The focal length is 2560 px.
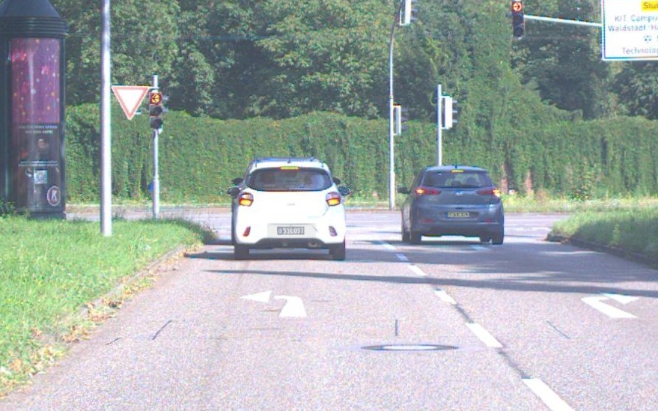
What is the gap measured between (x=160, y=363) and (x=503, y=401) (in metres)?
3.77

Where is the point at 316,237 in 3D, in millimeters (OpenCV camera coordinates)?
(-193, 469, 37974)

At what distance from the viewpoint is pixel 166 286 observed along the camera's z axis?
2990 cm

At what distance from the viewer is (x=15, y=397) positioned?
51.5 ft

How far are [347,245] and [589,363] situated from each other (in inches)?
775

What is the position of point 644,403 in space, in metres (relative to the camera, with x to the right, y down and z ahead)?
(1.92, 1.20, 15.62)

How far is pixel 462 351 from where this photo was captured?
64.8 feet

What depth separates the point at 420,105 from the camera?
258 feet

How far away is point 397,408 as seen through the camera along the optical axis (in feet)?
50.0

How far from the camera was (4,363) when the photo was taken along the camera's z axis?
54.6ft

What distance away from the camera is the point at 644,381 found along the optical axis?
1740 cm

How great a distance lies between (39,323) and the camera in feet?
64.0

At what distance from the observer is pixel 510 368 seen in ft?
58.7

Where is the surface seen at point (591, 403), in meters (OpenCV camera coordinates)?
(1.59, 1.19, 15.57)

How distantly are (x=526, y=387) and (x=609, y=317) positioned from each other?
8.15 metres

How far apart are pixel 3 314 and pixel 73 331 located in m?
1.74
